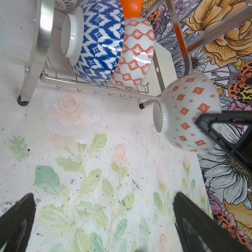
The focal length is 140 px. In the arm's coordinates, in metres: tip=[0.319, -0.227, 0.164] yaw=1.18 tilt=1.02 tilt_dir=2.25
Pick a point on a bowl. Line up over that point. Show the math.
Bowl: at (186, 114)
Spot straight below the gripper: (38, 191)
Offset right in the image ≈ 0.118 m
Offset up in the image ≈ 0.086 m
Image right, in the arm's axes = (cos(yaw), sin(yaw)) = (cos(1.18), sin(1.18)) = (0.381, 0.925)
Image up, in the arm's axes = (-sin(yaw), cos(yaw)) = (-0.925, 0.381)
Move = offset right × image right + offset up × image up = 0.118 × (0.381, 0.925) + 0.086 × (-0.925, 0.381) = (-0.035, 0.142) m
New position = tip + move = (0.319, -0.227) + (-0.035, 0.142) = (0.284, -0.085) m
Length of the move = √((-0.035)² + 0.142²) = 0.146 m
Lined up before the move (within 0.02 m)? 0.146 ≥ 0.02, so no
